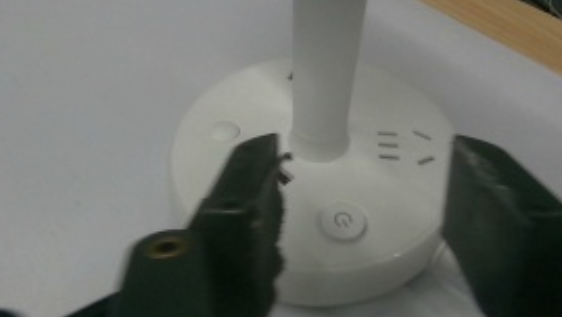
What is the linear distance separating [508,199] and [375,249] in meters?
0.08

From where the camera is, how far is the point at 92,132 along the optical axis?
0.742ft

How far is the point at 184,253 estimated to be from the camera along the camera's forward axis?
0.230ft

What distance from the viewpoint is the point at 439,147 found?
0.18m

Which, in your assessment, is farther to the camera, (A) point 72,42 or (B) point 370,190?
(A) point 72,42

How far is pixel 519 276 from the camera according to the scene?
7.2 cm

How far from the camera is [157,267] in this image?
0.07 meters

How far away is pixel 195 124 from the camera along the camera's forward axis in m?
0.19

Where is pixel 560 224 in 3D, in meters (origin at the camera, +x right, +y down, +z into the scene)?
(0.044, 0.010, 0.068)

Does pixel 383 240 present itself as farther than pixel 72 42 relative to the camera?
No

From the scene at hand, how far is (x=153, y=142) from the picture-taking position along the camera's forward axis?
0.22 meters

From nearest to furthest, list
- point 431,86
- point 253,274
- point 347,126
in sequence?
point 253,274, point 347,126, point 431,86

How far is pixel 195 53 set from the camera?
269 millimetres

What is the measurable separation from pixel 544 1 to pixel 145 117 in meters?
1.70

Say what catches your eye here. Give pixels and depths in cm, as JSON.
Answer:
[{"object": "white stem", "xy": [333, 23], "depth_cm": 13.0}, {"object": "round power button", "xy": [343, 220], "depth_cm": 15.4}]

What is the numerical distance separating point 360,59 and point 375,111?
0.08m

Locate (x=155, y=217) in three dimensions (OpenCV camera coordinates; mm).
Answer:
(-51, 25, 193)

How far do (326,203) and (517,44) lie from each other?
0.23 m
